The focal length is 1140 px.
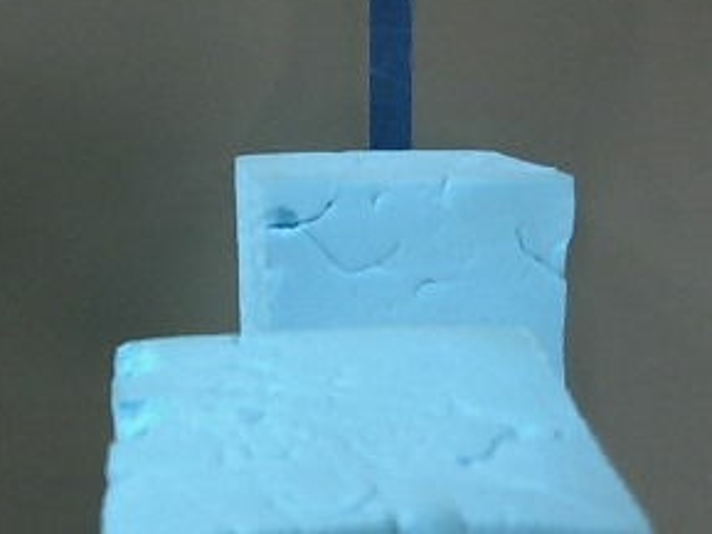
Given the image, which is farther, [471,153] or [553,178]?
[471,153]

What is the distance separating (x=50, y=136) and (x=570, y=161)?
12.3cm

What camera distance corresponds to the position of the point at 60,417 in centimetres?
27.0

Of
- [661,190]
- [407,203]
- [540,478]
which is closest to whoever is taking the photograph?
[540,478]

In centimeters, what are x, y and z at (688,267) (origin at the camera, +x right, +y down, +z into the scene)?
(8.1, 0.0, 28.7)

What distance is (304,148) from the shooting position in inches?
10.49

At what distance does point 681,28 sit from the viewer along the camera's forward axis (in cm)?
27.5

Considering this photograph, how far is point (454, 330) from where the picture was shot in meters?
0.173

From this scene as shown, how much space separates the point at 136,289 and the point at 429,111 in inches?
3.18

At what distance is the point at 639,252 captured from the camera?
0.284m

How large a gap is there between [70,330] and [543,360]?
139mm

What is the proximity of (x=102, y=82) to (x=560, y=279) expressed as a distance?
112 mm

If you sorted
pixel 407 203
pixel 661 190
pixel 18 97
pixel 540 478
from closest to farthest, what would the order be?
pixel 540 478 < pixel 407 203 < pixel 18 97 < pixel 661 190

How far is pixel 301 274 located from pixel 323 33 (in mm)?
75

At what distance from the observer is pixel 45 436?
0.270m

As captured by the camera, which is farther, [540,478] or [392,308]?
[392,308]

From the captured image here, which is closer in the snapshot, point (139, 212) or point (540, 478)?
point (540, 478)

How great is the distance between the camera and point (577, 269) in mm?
283

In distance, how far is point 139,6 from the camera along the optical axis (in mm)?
254

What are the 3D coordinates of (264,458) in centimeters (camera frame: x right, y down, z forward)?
(-1.1, 2.3, 13.5)

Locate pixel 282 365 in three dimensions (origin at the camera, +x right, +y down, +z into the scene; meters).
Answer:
(-0.010, 0.014, 0.158)

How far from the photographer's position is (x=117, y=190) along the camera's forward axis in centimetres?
26.1

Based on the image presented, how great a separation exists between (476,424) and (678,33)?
162 mm
